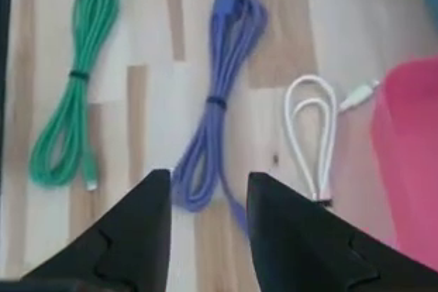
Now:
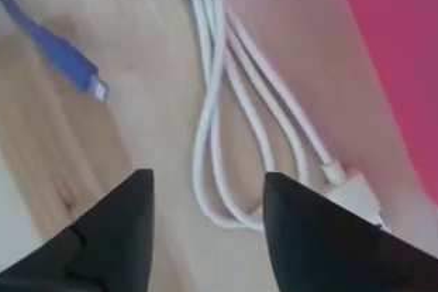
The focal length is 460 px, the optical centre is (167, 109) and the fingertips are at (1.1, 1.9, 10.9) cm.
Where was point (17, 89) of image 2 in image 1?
[216, 226]
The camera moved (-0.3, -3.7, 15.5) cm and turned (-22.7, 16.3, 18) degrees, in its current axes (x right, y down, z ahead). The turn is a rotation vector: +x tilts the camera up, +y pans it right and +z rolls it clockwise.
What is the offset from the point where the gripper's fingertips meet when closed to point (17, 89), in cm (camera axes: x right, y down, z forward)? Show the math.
Same point in image 1: (216, 226)
Lens distortion: small
Without the rotation = (216, 226) rotated by (22.7, -16.3, -18) degrees = (90, 43)
Parallax in x = 90 - 17 = 73 px
Pixels from centre = 90 - 167 = -77 px
Depth = (focal length · move right - pixels from centre · move ahead) / parallax = (460 · (-0.3) - (-77) · 15.5) / 73 = (-138 - (-1193.5)) / 73 = 1055.5 / 73 = 14.5 cm
Right of the camera = (x - centre x) · depth / focal length = (17 - 167) · 14.5 / 460 = -4.7 cm
Down from the camera = (y - centre y) · depth / focal length = (89 - 109) · 14.5 / 460 = -0.6 cm
Offset = (right, down, depth) - fingertips = (-4.7, -0.6, 14.5) - (1.1, 1.9, 10.9) = (-5.8, -2.5, 3.6) cm
Between the fingers? no
